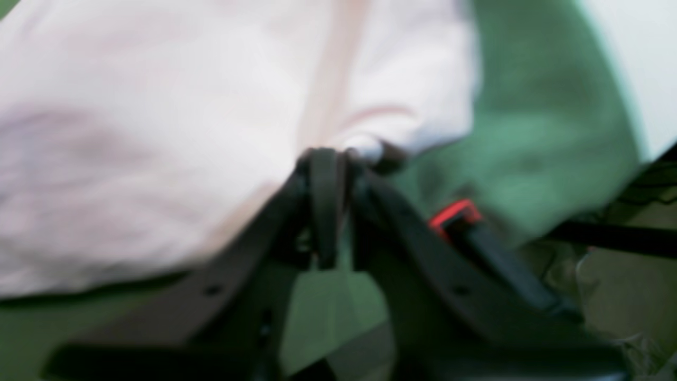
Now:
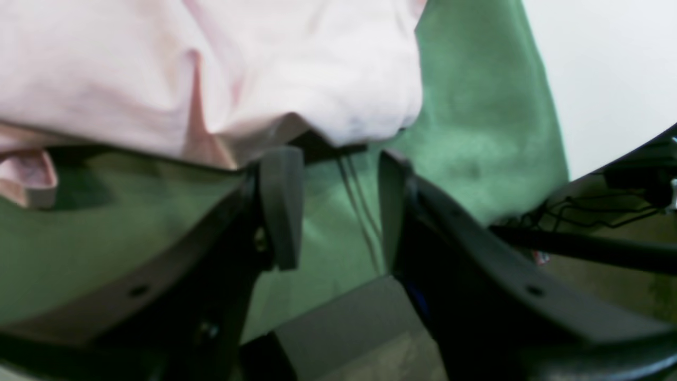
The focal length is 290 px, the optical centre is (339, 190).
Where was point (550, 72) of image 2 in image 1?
[608, 39]
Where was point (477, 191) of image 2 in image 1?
[535, 188]
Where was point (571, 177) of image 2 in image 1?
[644, 160]
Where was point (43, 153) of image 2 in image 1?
moved
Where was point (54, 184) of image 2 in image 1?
moved
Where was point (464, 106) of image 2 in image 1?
[510, 90]
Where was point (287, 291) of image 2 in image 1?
[327, 322]
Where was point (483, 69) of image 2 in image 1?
[529, 44]
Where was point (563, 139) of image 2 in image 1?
[632, 117]
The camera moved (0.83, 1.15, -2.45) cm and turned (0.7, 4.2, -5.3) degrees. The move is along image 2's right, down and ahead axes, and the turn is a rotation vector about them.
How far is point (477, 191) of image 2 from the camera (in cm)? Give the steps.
Same point in image 1: (535, 188)
Lens distortion: small
Without the rotation = (535, 188) rotated by (-0.7, -4.2, 5.3) degrees = (505, 208)
Parallax in x = 505 - 477 = 28 px
Pixels from centre = 505 - 339 = 166 px
Depth = (focal length · move right - pixels from centre · move ahead) / parallax = (290 · 0.83 - 166 · (-2.45)) / 28 = (240.7 - (-406.7)) / 28 = 647.4 / 28 = 23.1 cm
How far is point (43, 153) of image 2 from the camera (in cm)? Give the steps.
Same point in image 1: it moved, so can't triangulate
Depth by eye ≈ 16.4 cm
